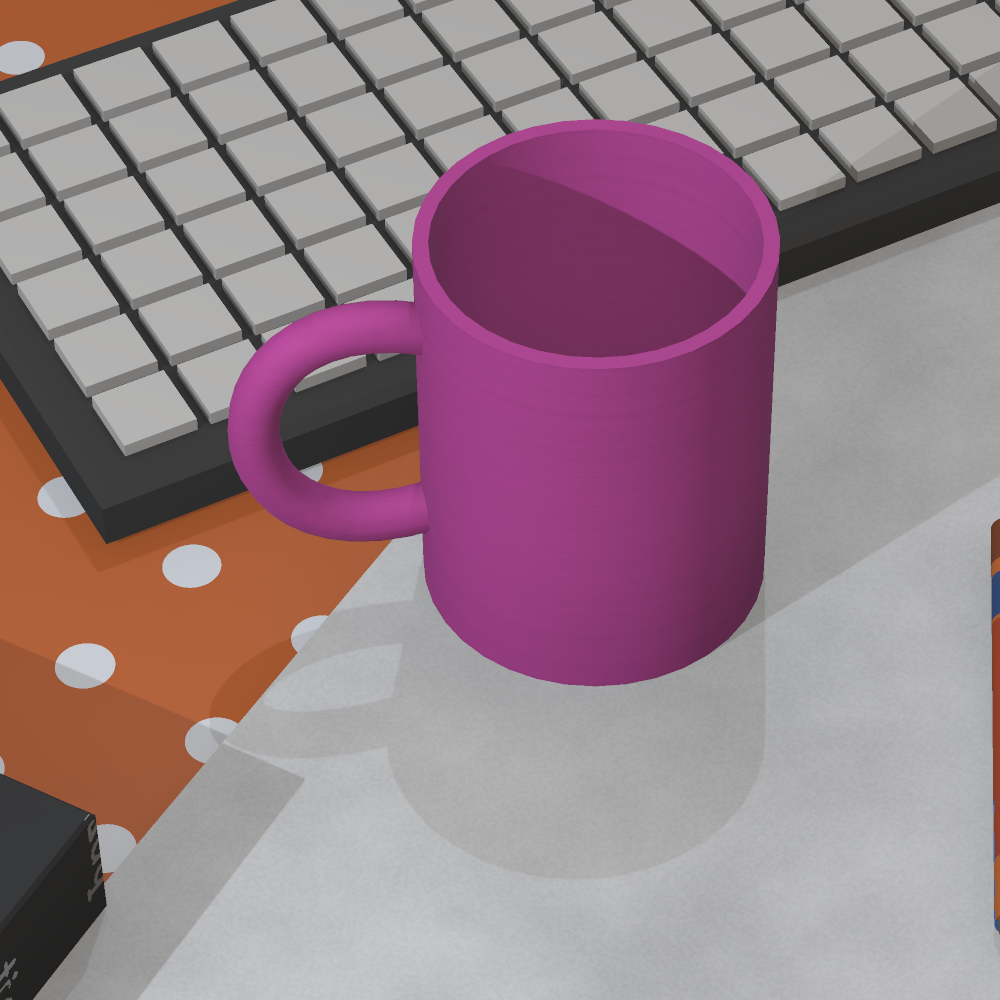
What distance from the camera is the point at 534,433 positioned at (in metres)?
0.766

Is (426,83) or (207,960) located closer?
(207,960)

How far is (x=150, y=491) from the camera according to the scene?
2.749ft

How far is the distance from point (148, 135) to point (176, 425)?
0.291ft

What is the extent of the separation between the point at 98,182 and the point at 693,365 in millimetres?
189

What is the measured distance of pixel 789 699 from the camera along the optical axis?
81.1cm

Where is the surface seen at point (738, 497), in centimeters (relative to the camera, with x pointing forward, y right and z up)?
(79.5, 4.5, 0.0)

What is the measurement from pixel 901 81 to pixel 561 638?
177 mm

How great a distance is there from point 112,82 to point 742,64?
0.138m

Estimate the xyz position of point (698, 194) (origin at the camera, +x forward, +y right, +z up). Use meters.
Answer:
(0.799, 0.038, 0.058)

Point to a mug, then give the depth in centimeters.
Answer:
(558,453), 76.8 centimeters

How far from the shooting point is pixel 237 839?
2.586 ft

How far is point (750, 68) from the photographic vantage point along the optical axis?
92.2 centimetres

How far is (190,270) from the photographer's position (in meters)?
0.875

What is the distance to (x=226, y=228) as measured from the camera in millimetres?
884

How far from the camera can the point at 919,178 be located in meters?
0.897

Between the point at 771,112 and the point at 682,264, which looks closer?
the point at 682,264

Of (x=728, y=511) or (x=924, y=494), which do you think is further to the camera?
(x=924, y=494)
